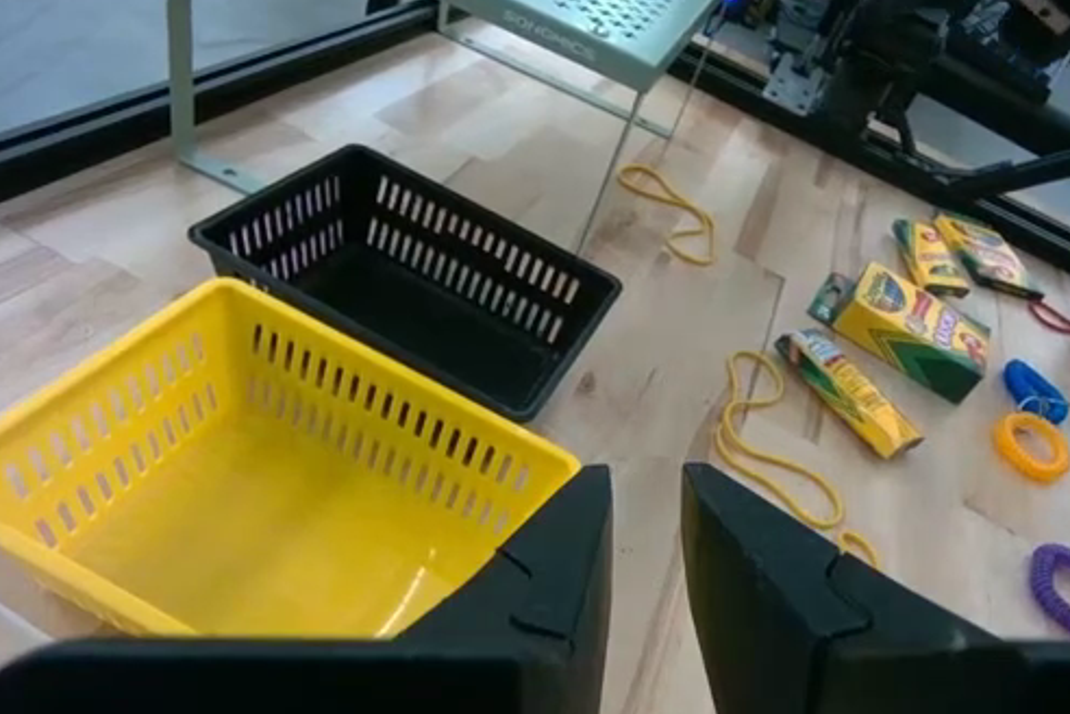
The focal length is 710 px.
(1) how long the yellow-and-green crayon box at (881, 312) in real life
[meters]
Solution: Roughly 0.124 meters.
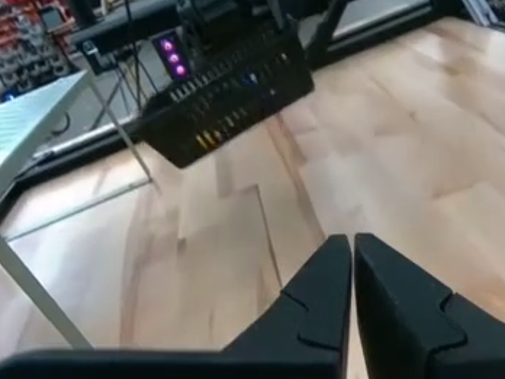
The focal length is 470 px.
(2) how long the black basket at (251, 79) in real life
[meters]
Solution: Roughly 0.162 meters.
